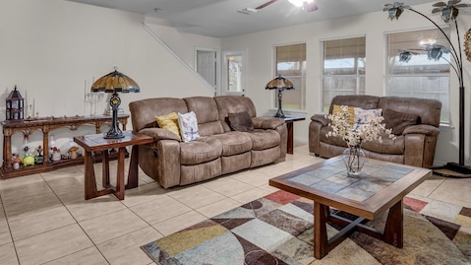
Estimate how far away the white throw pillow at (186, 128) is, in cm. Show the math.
Edge pixels: (186, 112), (189, 142)
Real size ~ 38.8 cm
Size in pixels = sqrt((189 - 186)**2 + (142 - 112)**2) = 30 px
Focal length ~ 300 px
Depth = focal length * real size / size in pixels = 300 * 38.8 / 30 = 388.0 cm
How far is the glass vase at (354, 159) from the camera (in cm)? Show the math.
Edge pixels: (354, 145), (354, 176)
Real size ~ 26.5 cm
Size in pixels = 176 - 145 = 31 px
Depth = focal length * real size / size in pixels = 300 * 26.5 / 31 = 256.5 cm
